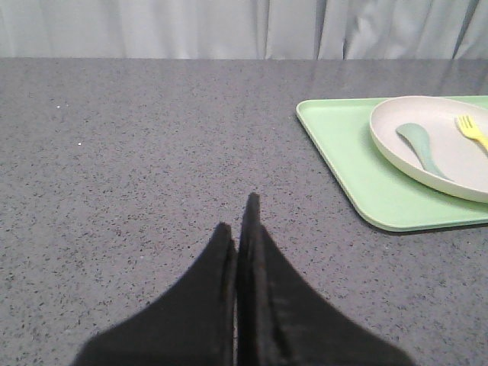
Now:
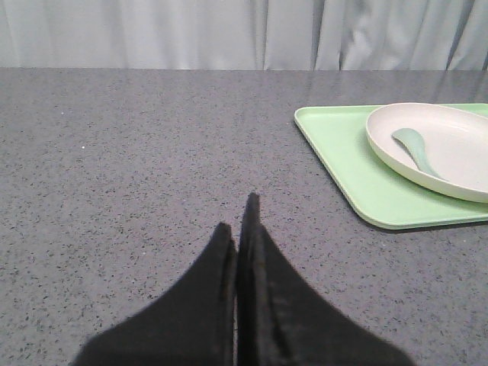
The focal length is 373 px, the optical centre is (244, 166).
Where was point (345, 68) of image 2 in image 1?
[349, 57]
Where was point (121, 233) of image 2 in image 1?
[119, 236]
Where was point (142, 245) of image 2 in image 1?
[140, 249]
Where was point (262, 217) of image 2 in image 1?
[263, 218]
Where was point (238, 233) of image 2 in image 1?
[238, 235]
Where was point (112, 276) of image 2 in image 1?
[109, 281]
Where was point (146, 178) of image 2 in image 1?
[144, 176]
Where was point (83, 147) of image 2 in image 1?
[80, 144]
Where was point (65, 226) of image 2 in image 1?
[62, 229]
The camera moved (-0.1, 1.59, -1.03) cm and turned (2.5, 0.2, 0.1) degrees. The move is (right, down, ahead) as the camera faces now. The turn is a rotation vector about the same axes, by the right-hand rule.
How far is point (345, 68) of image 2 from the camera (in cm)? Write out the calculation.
Same point in image 1: (349, 57)
Lens distortion: small
With the camera's turn undone = (349, 57) rotated by (-2.5, -0.2, -0.1) degrees = (346, 74)
Disparity in y = 74 - 68 = 6 px, too small to triangulate
Depth by eye ≈ 79.5 cm
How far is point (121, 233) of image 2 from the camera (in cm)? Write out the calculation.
Same point in image 1: (119, 236)
Lens distortion: small
With the camera's turn undone = (119, 236) rotated by (-2.5, -0.2, -0.1) degrees = (117, 253)
Disparity in y = 253 - 233 = 20 px
Pixels from centre = 253 - 166 = 87 px
Depth = (focal length × move down - pixels from centre × move ahead) / disparity = (373 × 1.59 - 87 × (-1.03)) / 20 = (593.07 - (-89.61)) / 20 = 682.68 / 20 = 34.1 cm
